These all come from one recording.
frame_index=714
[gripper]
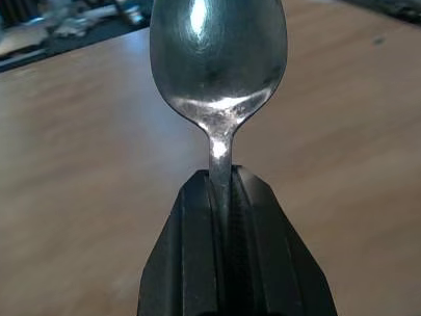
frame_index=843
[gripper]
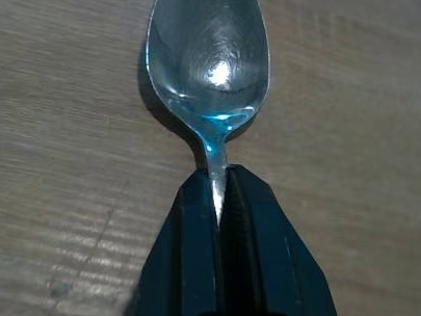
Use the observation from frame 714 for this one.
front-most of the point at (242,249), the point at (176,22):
point at (242,249)
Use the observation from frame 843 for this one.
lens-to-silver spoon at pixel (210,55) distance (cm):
12
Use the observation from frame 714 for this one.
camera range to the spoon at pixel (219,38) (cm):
12
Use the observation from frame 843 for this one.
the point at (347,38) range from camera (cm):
15
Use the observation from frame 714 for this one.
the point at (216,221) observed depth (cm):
9
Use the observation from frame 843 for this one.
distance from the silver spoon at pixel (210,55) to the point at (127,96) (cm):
3
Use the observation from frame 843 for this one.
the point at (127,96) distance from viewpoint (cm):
12
